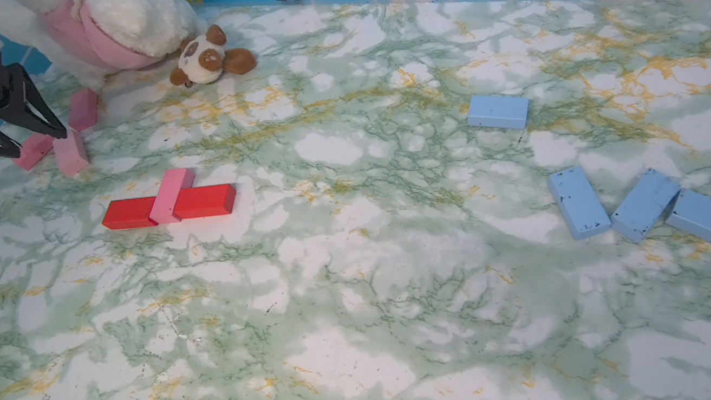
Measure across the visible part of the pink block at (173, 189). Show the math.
Real size ≈ 6.4 cm
Edge pixels: (162, 223), (181, 168)
Size in pixels = √((181 - 162)² + (223 - 168)²) = 58 px
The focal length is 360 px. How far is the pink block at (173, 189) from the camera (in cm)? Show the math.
Distance from the camera = focal length · real size / size in pixels = 360 · 6.4 / 58 = 39.7 cm
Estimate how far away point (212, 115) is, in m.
0.473
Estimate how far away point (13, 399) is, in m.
0.341
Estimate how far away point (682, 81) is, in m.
0.379
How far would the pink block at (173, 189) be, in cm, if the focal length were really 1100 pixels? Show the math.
Distance from the camera = focal length · real size / size in pixels = 1100 · 6.4 / 58 = 121.4 cm
